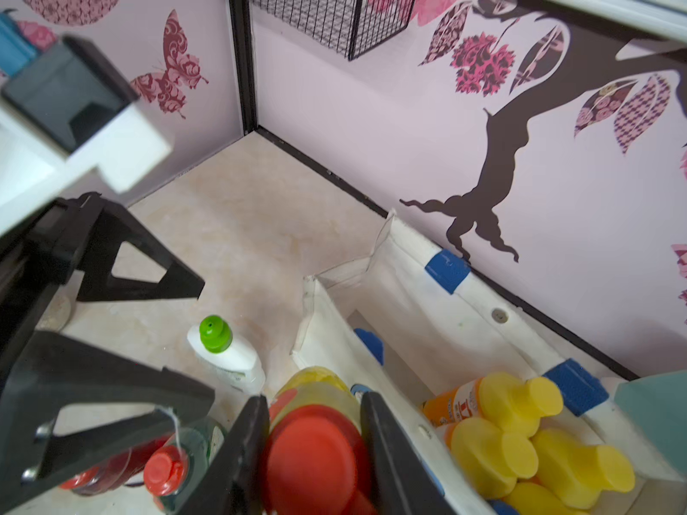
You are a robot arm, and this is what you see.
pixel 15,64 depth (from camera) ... 3.4in
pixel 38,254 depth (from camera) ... 4.8in
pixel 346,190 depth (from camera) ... 27.7in
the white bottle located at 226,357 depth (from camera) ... 12.0in
